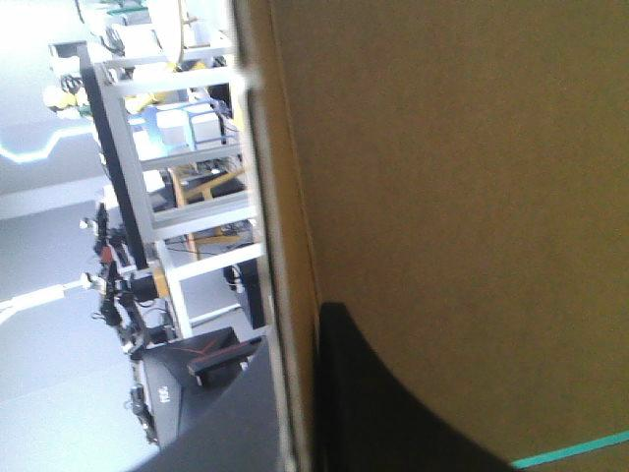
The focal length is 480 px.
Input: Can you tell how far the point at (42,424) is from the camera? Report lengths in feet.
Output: 10.3
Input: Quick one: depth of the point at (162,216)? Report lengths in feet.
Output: 6.9
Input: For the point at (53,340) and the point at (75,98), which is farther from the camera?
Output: point at (53,340)
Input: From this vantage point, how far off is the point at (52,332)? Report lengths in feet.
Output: 12.4
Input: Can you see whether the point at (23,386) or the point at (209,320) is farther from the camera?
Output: point at (23,386)
